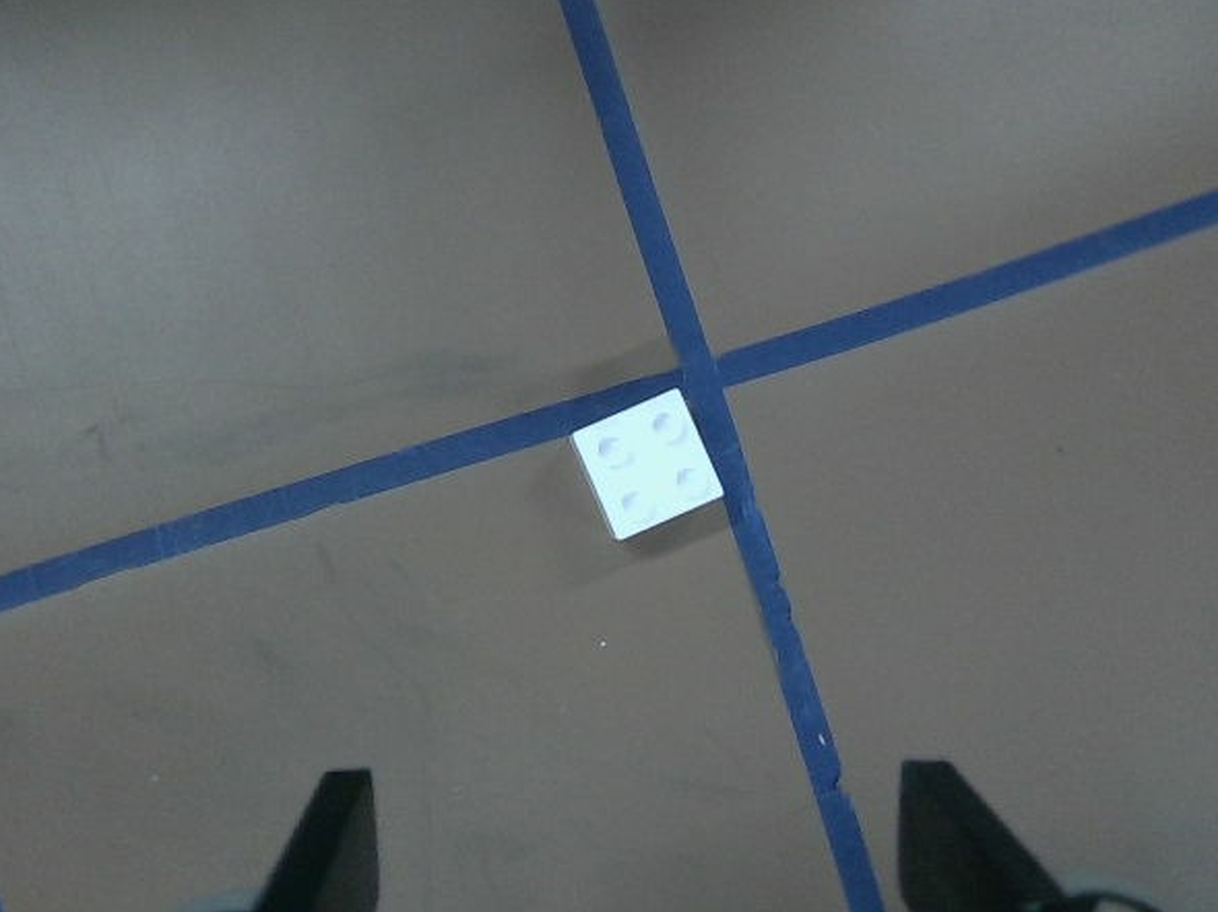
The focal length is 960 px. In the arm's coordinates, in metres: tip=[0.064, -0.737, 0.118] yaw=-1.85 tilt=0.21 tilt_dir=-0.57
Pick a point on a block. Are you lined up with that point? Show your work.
Block: at (647, 463)
Going straight down, the gripper lands at: (580, 688)
Error right in the image ~ 0.018 m
Error up in the image ~ 0.063 m
Image right, in the arm's axes = (cos(yaw), sin(yaw)) = (cos(-1.85), sin(-1.85)) = (-0.276, -0.961)
Image up, in the arm's axes = (-sin(yaw), cos(yaw)) = (0.961, -0.276)
Move = error right * image right + error up * image up = 0.018 * (-0.276, -0.961) + 0.063 * (0.961, -0.276) = (0.056, -0.035) m
New position = tip + move = (0.064, -0.737) + (0.056, -0.035) = (0.120, -0.772) m
Length of the move = sqrt(0.056**2 + (-0.035)**2) = 0.066 m
Lined up (within 0.02 m)? 0.066 >= 0.02, so no
